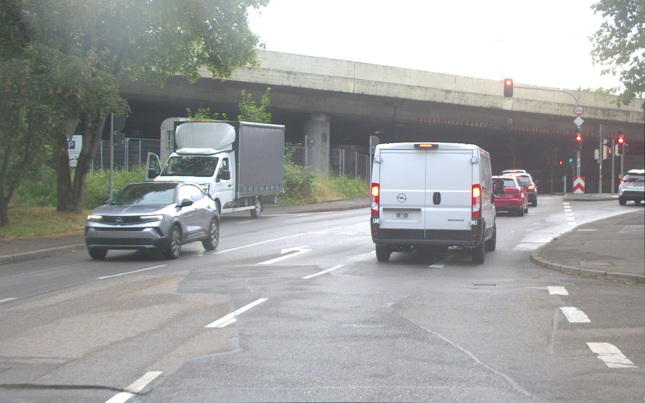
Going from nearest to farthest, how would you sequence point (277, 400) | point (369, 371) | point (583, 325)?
point (277, 400), point (369, 371), point (583, 325)

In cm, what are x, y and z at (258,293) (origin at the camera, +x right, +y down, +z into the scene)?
(-85, 132, 1591)

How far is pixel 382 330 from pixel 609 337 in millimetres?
2383

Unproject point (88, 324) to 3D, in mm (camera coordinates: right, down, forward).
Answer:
(-2539, 1376, 12577)

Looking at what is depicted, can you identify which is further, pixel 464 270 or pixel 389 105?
pixel 389 105

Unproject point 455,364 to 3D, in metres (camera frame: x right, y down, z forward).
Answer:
(1.18, 1.44, 10.02)

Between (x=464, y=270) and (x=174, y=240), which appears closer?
(x=464, y=270)

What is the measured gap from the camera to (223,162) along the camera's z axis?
3692 centimetres

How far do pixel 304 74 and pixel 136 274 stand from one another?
43.1 m

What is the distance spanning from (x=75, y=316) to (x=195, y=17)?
63.7 ft

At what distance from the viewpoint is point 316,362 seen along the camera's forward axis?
1005 cm

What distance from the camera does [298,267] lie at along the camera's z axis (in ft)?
68.1

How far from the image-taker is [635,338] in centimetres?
1167

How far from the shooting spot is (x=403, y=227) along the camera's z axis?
67.8ft

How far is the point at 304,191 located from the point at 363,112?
64.3 feet

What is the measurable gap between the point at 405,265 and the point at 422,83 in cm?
4622

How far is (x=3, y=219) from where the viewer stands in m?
29.7

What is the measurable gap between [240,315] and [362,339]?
2.37 metres

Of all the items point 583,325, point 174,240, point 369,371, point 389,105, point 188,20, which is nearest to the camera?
point 369,371

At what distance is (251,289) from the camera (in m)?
16.5

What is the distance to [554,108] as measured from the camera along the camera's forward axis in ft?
241

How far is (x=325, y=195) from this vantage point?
50893mm

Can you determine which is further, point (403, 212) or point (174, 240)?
point (174, 240)
